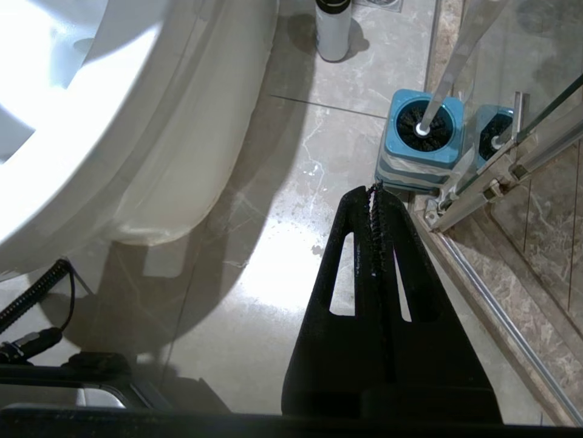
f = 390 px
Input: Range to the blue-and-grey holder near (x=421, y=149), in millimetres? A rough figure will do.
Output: Roughly 522 mm
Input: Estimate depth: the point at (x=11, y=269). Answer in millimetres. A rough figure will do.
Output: Roughly 330 mm
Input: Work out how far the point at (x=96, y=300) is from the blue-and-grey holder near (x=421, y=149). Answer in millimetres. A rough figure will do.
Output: Roughly 561 mm
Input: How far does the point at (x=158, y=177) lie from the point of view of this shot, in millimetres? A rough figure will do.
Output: Roughly 502 mm
